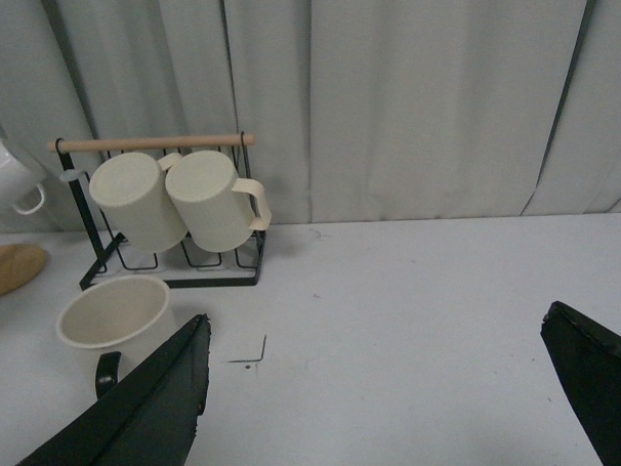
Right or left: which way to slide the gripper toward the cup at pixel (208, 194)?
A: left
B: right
A
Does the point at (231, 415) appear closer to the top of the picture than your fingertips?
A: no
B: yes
A
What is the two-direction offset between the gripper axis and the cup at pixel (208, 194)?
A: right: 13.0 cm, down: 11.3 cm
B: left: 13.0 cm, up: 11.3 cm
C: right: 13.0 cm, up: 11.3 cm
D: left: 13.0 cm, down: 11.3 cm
D
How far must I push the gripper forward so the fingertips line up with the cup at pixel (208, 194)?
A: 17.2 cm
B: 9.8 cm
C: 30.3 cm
C
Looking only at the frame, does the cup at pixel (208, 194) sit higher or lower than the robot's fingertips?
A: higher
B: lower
A
